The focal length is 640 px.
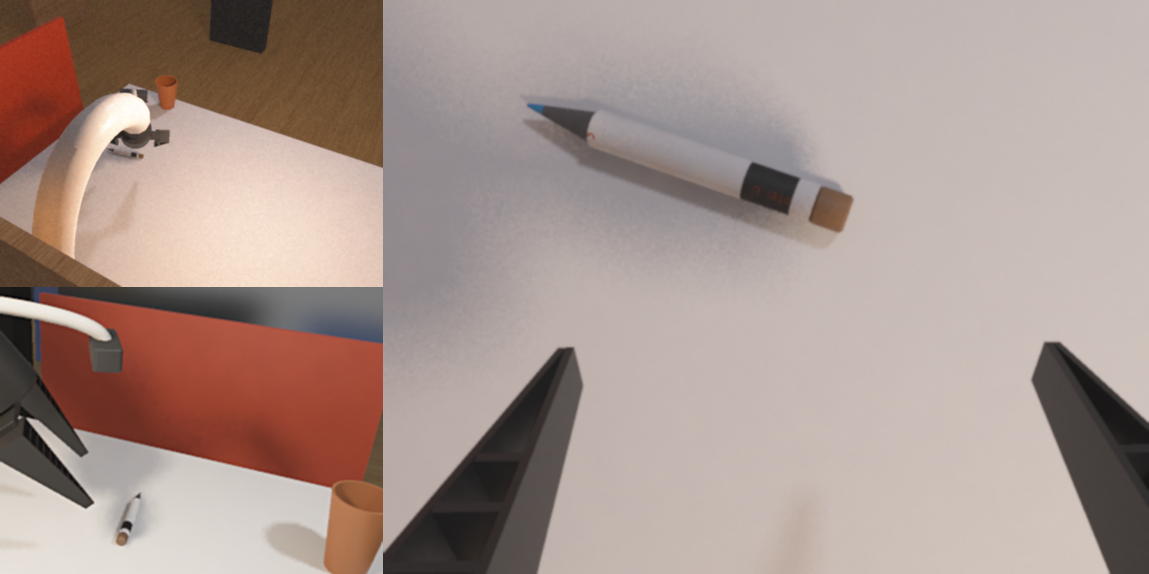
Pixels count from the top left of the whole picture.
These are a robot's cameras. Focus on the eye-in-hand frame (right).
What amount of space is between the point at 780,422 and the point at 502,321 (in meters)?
0.11

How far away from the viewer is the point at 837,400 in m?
0.22

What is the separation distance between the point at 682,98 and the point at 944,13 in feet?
0.31

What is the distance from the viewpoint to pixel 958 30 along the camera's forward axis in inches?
8.60

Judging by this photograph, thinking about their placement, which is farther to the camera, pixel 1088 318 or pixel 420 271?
pixel 420 271

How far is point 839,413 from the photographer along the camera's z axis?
0.22m

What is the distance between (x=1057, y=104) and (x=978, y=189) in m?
0.04

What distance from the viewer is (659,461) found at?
0.23m

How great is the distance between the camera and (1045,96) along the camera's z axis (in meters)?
0.22

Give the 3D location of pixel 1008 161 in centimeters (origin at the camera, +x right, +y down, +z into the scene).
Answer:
(8.1, -4.2, 21.7)

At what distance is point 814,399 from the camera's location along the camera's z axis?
8.77 inches

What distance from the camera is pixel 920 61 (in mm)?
220

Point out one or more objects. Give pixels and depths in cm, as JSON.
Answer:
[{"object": "marker", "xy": [705, 165], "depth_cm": 21.3}]

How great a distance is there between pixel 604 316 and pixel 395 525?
0.11 m

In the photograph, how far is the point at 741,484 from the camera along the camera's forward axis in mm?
225

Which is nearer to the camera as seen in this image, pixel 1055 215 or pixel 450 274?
pixel 1055 215

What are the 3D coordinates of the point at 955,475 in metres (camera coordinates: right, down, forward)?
(0.064, 0.064, 0.218)
